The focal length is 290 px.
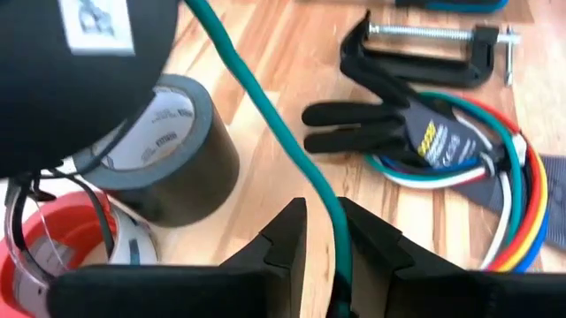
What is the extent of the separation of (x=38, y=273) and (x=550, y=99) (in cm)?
41.7

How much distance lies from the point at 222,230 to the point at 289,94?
0.158 meters

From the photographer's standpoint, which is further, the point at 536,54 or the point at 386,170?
the point at 536,54

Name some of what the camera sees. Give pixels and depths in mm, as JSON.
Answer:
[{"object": "grey tape roll", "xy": [180, 145], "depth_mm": 194}]

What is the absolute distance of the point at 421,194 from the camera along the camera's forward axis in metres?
0.230

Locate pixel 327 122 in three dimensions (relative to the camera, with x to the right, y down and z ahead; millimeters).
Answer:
(37, -35, 251)

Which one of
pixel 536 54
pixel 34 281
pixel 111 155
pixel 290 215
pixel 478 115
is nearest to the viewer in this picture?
pixel 290 215

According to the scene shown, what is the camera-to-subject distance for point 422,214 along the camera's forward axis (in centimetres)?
22.2

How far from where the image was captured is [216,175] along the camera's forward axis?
224 millimetres

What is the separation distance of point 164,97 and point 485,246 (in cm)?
26.8

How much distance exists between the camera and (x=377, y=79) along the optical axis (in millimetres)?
253

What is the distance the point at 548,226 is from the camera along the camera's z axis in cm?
19.8

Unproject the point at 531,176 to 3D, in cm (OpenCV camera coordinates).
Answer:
(18.1, 1.1, 20.9)

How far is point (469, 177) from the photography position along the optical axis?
214mm

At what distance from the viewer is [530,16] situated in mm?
325

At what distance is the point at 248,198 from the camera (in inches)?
9.79

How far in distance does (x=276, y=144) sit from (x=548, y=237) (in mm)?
217

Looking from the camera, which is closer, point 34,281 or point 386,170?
point 34,281
